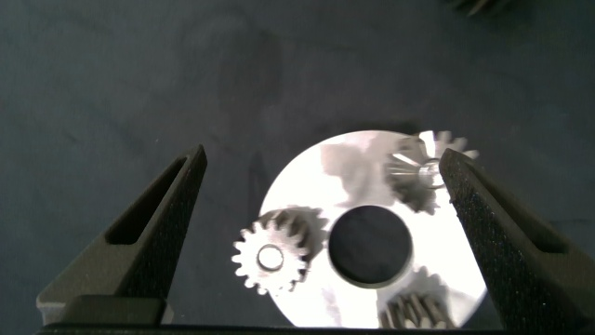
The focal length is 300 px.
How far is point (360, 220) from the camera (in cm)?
18.4
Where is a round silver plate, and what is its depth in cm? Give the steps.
Position in the image: (331, 181)
Edge pixels: (356, 132), (381, 311)
Apparent size = sqrt((381 - 356)^2 + (311 - 132)^2) = 181 px
Physical size: about 10.8 cm
Distance = focal length * physical size / apparent size = 300 * 10.8 / 181 = 17.9 cm
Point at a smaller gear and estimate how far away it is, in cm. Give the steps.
Position in the image: (273, 249)
Edge pixels: (240, 252), (309, 252)
Apparent size = 309 - 240 = 69 px
Physical size: about 3.7 cm
Distance = focal length * physical size / apparent size = 300 * 3.7 / 69 = 16.1 cm
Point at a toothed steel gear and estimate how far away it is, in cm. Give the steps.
Position in the image: (412, 167)
Edge pixels: (405, 202), (434, 135)
Apparent size = sqrt((434 - 405)^2 + (202 - 135)^2) = 73 px
Physical size: about 4.1 cm
Distance = focal length * physical size / apparent size = 300 * 4.1 / 73 = 16.8 cm
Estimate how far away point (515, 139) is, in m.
0.171
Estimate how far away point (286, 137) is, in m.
0.189
